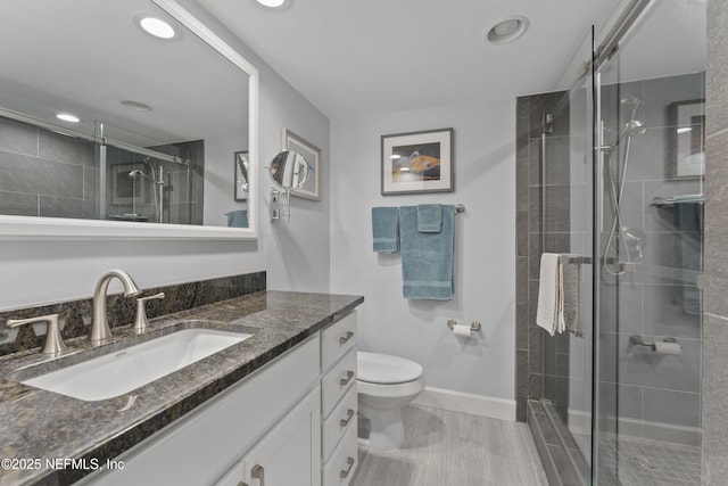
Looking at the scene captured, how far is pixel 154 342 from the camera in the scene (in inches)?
36.8

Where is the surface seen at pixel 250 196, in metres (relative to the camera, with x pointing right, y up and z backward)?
(-0.56, 0.23, -1.52)

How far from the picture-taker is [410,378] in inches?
67.3

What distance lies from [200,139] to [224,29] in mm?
553

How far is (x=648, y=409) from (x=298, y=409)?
1.43 meters

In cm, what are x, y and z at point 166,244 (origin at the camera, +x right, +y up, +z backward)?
(-74, 0, -116)

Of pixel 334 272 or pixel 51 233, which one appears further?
pixel 334 272

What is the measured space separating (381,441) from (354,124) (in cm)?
215

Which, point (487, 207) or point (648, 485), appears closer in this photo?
point (648, 485)

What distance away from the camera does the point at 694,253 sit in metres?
1.03

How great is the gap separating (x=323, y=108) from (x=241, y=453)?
213 cm

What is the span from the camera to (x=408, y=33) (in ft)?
4.73

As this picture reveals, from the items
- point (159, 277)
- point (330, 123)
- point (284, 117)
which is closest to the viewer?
point (159, 277)

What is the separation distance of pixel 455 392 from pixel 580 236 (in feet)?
4.32

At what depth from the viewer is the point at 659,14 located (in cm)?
111

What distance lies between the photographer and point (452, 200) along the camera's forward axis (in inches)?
86.0

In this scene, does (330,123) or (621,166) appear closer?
(621,166)

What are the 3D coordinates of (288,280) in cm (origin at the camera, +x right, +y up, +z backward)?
(-46, -23, -189)

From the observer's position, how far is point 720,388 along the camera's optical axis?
1.78 feet

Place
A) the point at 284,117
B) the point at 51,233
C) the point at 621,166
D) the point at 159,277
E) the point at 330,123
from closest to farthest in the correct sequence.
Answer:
the point at 51,233, the point at 159,277, the point at 621,166, the point at 284,117, the point at 330,123

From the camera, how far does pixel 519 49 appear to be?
1568 mm

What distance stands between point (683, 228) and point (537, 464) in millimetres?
1373

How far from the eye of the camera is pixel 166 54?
114 centimetres
